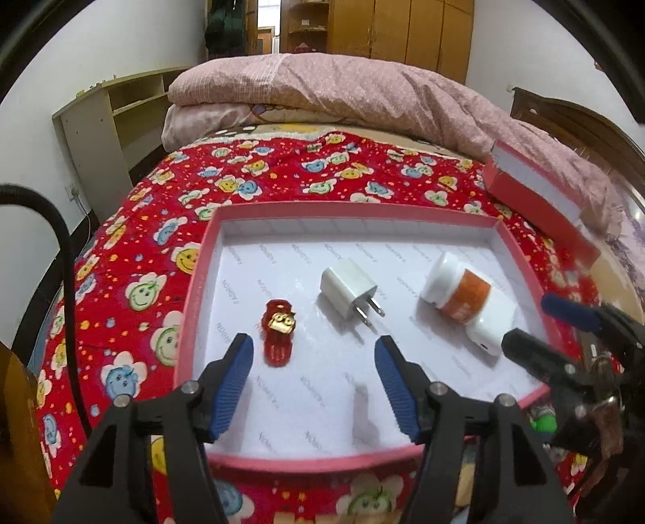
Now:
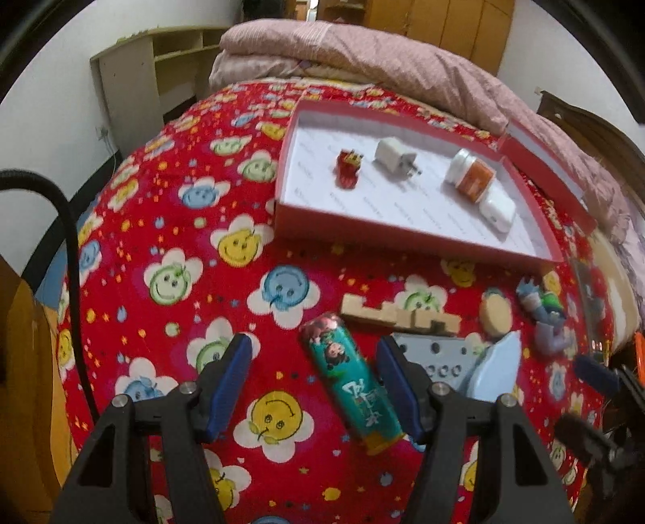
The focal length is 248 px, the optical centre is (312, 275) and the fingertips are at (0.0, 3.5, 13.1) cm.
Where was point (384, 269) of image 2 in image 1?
[325, 475]
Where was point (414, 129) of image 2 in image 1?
[378, 217]
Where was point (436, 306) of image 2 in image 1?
[388, 499]
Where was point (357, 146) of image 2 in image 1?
[300, 270]
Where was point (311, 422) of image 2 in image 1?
out of view
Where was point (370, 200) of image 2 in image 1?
[310, 379]
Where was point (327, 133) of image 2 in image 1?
[261, 249]
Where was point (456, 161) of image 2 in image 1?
[439, 279]
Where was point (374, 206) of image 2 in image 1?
[315, 388]
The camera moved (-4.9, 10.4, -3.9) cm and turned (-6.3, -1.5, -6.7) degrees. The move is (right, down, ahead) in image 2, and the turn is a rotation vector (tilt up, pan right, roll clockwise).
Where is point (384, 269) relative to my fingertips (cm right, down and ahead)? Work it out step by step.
In image 1: (325, 475)
Lens distortion: too large to triangulate
Depth: about 15.6 cm
Right of the camera: about 4.7 cm
Down from the camera: about -0.4 cm
From the fingertips = (right, down, depth) - fingertips = (4.7, -0.4, 15.6) - (0.0, 3.5, 13.1) = (4.7, -3.9, 2.5) cm
Would the fingertips close on that exact spot? no
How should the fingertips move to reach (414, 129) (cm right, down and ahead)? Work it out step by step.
In image 1: (378, 217)
Lens distortion: too large to triangulate
Depth: about 23.1 cm
Right of the camera: about 11.8 cm
Down from the camera: about -16.8 cm
From the fingertips = (right, down, depth) - fingertips = (11.8, -16.8, 23.1) - (0.0, 3.5, 13.1) = (11.8, -20.3, 10.0) cm
Would the fingertips close on that exact spot? no
